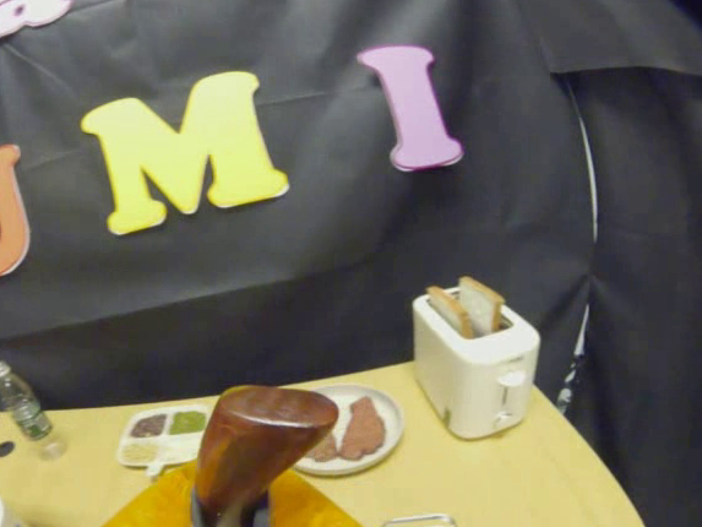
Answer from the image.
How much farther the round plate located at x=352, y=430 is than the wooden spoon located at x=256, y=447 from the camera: 46.6 cm.
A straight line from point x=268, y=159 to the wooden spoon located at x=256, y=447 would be 72.2 cm long.
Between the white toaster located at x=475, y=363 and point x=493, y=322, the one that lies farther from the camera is point x=493, y=322.
